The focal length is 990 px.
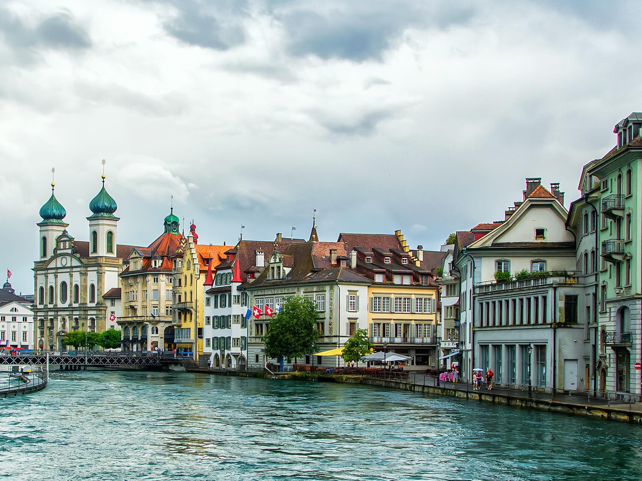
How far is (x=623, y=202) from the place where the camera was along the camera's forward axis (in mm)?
56248

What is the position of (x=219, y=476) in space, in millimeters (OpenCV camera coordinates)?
(-2973, 6912, 28474)

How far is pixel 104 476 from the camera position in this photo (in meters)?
28.6

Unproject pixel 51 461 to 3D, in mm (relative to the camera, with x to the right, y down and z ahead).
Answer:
(-9025, 7386, 32121)

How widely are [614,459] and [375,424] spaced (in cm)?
1637

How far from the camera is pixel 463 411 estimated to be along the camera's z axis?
55.3m

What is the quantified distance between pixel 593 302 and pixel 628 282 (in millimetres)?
7142

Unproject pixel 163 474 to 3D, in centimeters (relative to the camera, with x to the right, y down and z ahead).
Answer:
(-472, 699, 2896)

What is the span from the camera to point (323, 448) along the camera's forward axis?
37.0 metres

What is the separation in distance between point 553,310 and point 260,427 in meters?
26.7

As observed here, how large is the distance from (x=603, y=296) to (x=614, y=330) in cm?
301

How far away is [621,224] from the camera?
56606 mm

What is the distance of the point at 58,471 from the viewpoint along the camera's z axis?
2945 cm

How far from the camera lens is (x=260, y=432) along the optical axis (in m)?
42.9

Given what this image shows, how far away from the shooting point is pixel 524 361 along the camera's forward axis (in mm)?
70251

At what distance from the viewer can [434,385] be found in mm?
74355
